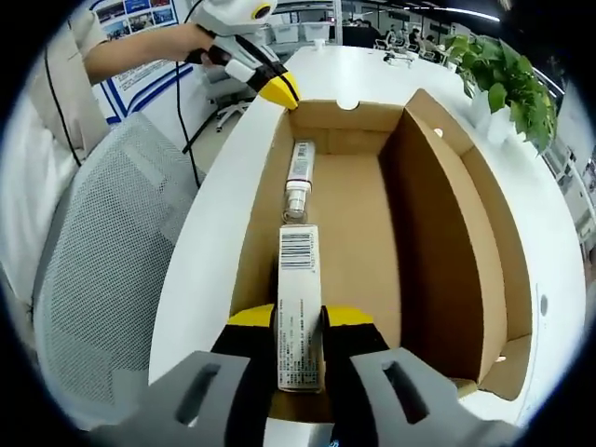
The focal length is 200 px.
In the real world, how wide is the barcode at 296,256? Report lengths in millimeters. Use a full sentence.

A grasp on the barcode at 296,256 requires a jaw opening of about 22 millimetres.

